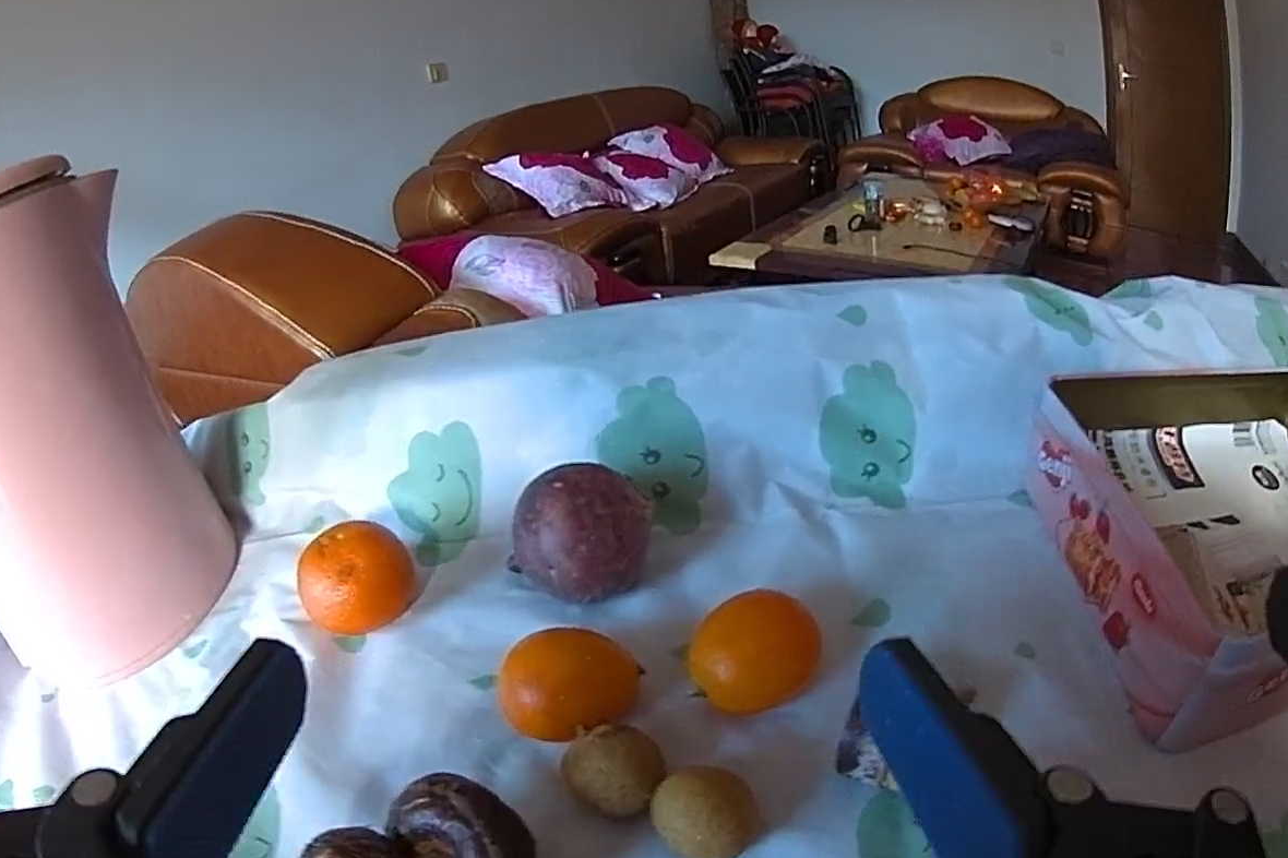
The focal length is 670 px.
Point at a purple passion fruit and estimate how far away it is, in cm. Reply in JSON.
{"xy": [581, 533], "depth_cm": 21.6}
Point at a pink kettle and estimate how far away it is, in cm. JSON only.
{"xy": [11, 429], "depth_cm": 18.6}
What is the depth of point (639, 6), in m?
3.232
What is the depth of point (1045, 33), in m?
2.624
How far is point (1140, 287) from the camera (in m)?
0.273
